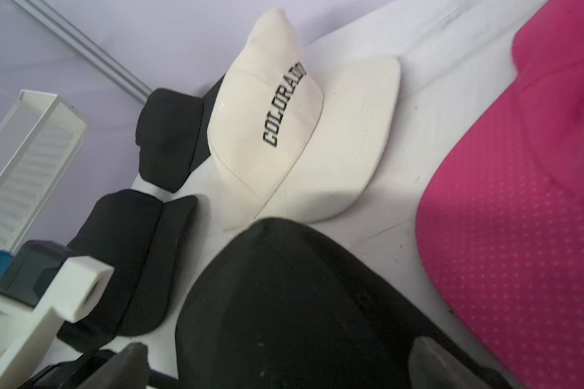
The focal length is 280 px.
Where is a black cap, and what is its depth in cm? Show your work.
Location: (174, 116)
Edge pixels: (164, 189), (181, 93)
Size in pixels = √((181 − 164)² + (189 − 93)²) = 97 px
Real size ≈ 15.7 cm
Distance = focal length × real size ÷ size in pixels = 280 × 15.7 ÷ 97 = 45.3 cm
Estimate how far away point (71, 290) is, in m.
0.163
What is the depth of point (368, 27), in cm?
32.0
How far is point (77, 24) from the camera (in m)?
0.563
